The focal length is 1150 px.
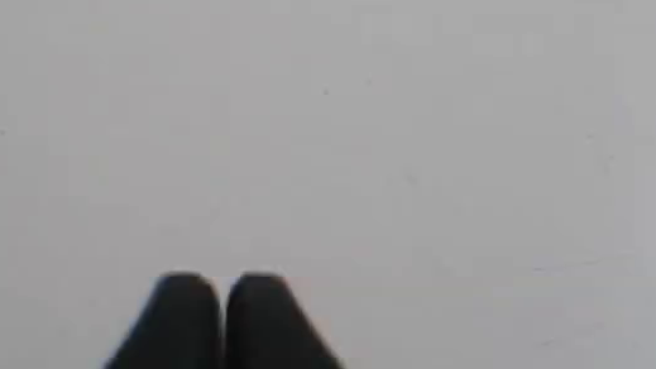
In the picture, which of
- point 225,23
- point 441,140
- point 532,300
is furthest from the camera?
point 225,23

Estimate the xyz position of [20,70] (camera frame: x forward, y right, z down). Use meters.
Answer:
(0.477, -0.130, -0.048)

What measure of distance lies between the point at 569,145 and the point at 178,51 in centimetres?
16.6

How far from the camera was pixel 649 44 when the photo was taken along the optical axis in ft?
1.612

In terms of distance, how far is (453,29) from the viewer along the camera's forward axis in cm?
50.0

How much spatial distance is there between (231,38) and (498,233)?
15.8 centimetres

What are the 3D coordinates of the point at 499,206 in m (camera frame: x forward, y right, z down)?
(0.412, 0.059, 0.007)

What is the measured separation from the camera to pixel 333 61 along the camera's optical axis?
1.584 ft

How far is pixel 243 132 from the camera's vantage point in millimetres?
443

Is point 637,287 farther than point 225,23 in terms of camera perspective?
No

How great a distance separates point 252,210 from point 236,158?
30 millimetres

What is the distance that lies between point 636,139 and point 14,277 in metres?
0.232

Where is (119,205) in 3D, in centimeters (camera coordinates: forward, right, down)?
(41.0, -7.4, 0.8)

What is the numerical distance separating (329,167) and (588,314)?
0.350 ft

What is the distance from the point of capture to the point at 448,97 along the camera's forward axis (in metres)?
0.462

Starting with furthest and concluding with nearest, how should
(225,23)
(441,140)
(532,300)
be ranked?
(225,23)
(441,140)
(532,300)

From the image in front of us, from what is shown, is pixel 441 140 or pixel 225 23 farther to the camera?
pixel 225 23

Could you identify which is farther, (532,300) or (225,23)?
(225,23)

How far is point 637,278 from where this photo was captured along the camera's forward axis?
38.5 cm

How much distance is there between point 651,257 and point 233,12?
0.216 meters

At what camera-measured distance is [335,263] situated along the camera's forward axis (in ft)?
1.273

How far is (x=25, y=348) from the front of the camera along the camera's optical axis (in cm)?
35.7

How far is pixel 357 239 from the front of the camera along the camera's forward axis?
39.7cm
